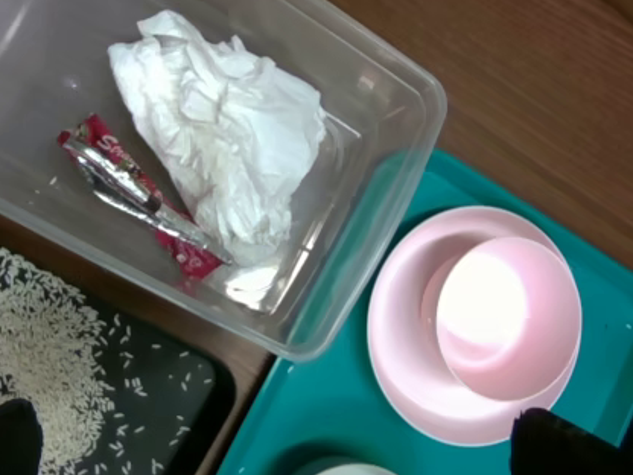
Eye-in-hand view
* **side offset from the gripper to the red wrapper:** Left by 5.7 centimeters
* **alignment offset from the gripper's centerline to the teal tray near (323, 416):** Right by 3.4 centimeters / down by 20.6 centimeters
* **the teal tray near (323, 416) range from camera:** 37.7 centimeters
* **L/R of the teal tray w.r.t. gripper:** Right
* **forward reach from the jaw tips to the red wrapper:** 23.2 centimeters
